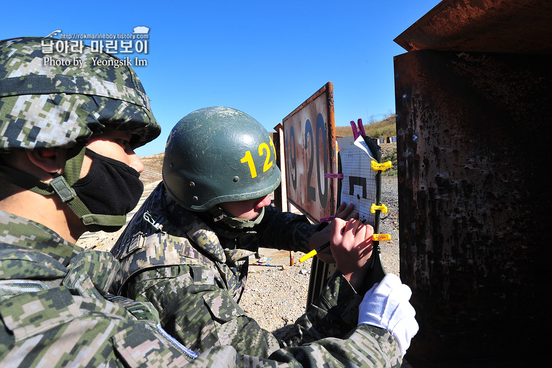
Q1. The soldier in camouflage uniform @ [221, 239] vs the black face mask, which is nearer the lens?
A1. black face mask

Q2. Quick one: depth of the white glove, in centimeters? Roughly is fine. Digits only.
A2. 68

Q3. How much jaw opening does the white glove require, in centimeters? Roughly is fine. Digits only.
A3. 11

